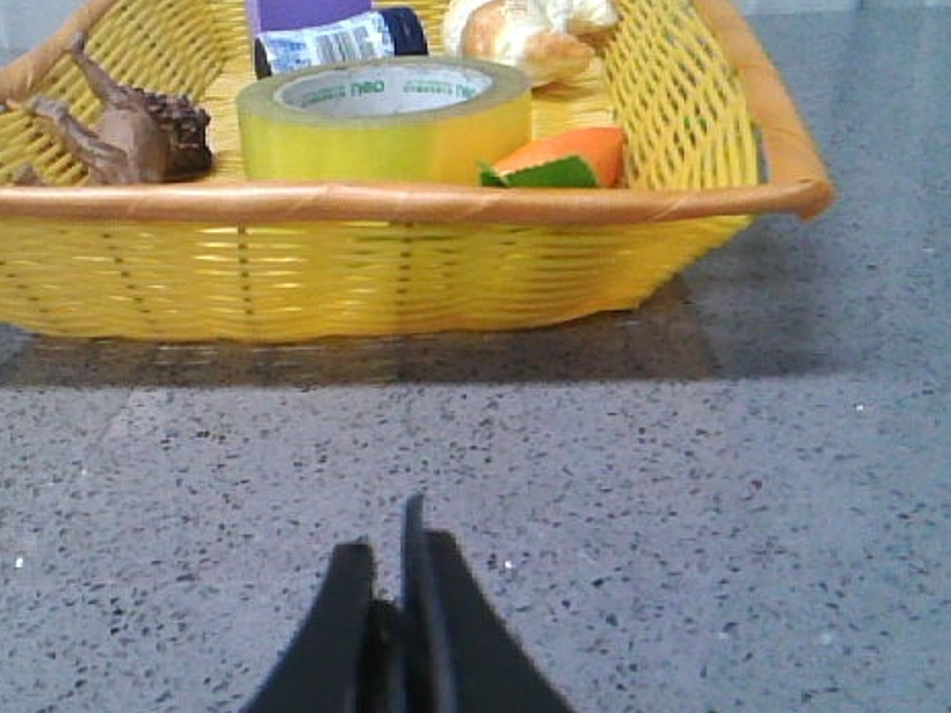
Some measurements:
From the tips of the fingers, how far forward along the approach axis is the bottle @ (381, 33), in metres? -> roughly 0.406 metres
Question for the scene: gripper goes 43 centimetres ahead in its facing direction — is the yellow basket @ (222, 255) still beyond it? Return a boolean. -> false
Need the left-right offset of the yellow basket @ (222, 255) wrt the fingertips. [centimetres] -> left: 4.9 centimetres
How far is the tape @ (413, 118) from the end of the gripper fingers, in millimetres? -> roughly 247 millimetres
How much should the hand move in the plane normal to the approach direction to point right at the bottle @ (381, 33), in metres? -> left: 0.004 metres / up: 0.038 metres
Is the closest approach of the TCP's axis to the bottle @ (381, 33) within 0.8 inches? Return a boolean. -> false
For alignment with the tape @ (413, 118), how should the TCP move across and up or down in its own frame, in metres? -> right: 0.007 metres / up: 0.022 metres
